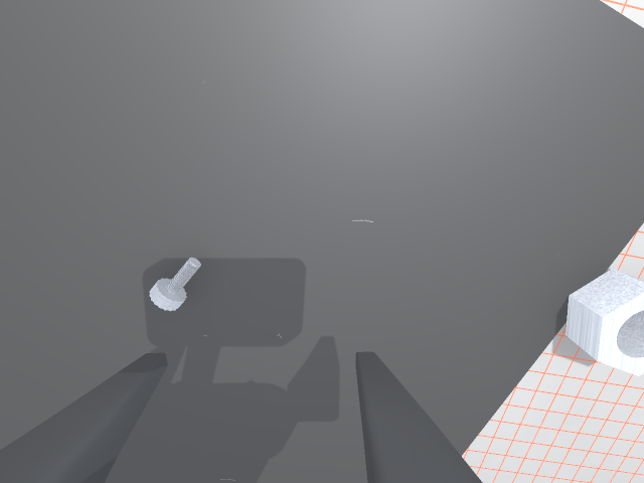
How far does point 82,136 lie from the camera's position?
13.7 centimetres

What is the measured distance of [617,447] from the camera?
19.3cm

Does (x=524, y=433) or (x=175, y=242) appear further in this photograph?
(x=524, y=433)

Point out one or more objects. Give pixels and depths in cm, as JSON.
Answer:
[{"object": "nut", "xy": [605, 318], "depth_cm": 14.3}, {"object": "bolt", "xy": [173, 290], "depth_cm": 14.8}]

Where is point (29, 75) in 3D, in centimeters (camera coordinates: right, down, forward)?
(-11.2, -6.4, 13.0)

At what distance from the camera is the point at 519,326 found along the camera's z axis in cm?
16.7

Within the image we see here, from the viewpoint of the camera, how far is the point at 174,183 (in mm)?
144

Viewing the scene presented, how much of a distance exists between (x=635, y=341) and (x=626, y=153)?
8.6 cm

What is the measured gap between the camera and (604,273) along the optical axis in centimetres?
15.9

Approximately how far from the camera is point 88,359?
170 mm

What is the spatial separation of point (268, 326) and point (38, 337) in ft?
0.368

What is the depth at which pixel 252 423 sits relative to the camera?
18.4cm

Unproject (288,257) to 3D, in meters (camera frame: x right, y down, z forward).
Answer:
(-0.015, 0.007, 0.154)

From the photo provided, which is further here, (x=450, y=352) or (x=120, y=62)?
(x=450, y=352)

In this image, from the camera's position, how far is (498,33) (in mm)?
128

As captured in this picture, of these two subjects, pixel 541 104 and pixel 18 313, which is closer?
pixel 541 104

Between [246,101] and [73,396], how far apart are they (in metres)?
0.174

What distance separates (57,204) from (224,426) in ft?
0.447
